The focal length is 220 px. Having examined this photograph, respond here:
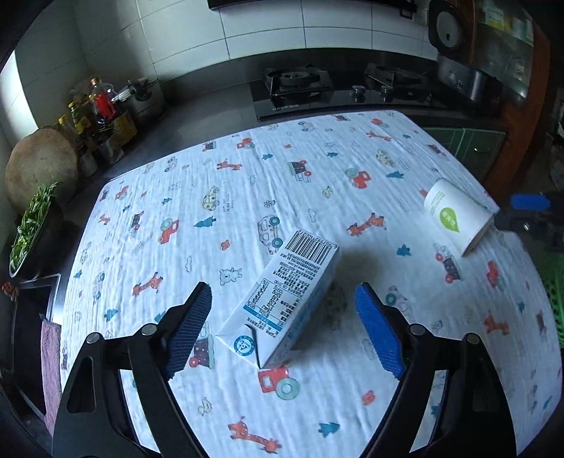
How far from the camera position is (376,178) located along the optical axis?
0.297 m

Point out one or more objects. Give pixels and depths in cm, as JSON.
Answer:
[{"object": "blue-and-white carton", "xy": [282, 299], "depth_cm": 14.3}]

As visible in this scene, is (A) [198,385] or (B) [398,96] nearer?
(A) [198,385]

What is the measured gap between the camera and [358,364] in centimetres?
15.8

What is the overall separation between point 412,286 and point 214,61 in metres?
0.989

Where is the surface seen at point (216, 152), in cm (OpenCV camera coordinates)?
(-13.0, -14.5, 38.9)

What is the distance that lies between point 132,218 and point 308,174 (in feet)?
1.013

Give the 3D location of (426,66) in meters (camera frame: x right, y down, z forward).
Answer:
(0.771, -0.874, 0.736)

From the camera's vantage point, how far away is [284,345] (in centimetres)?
14.0

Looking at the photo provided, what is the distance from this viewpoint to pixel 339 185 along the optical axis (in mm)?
293

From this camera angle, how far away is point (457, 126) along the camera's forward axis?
50.2 cm

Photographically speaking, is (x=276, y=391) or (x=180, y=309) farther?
(x=276, y=391)

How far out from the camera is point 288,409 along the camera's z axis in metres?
0.140

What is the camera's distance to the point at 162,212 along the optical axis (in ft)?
1.007

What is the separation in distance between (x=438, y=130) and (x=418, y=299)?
61.5 cm

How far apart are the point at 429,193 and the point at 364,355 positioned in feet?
0.651

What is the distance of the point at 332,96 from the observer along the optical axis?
21.63 inches

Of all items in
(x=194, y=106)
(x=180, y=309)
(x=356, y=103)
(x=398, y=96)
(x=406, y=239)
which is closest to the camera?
(x=180, y=309)
